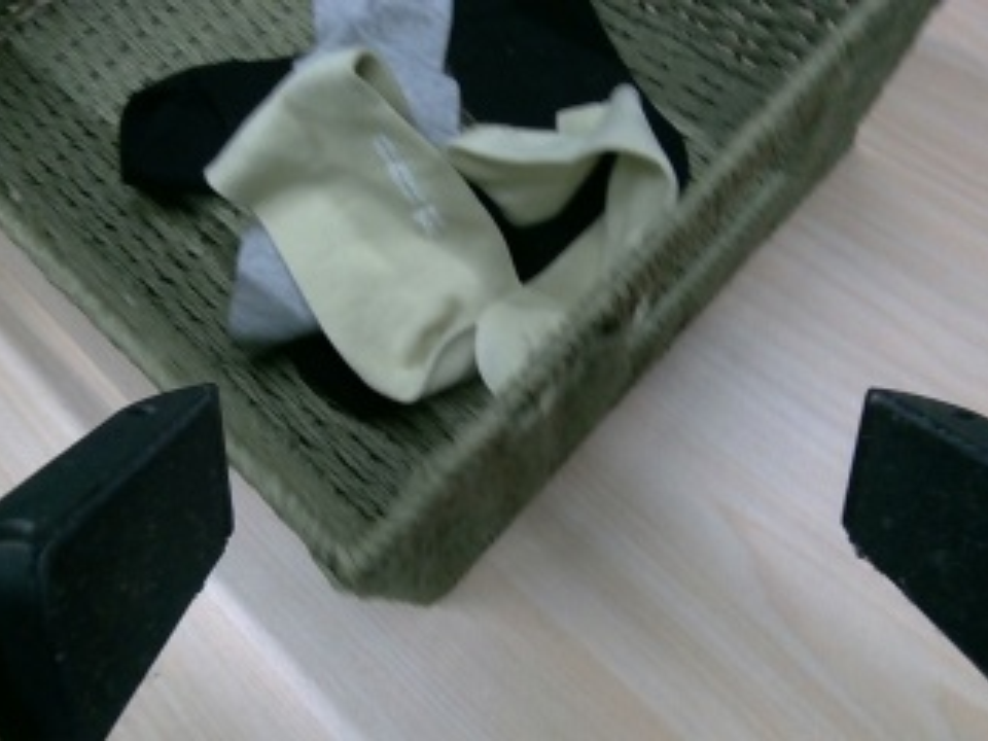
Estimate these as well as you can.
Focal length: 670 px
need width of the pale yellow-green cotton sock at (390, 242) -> 2.8 inches
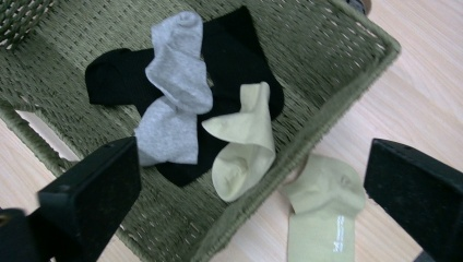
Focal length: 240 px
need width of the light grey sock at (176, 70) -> 2.8 inches
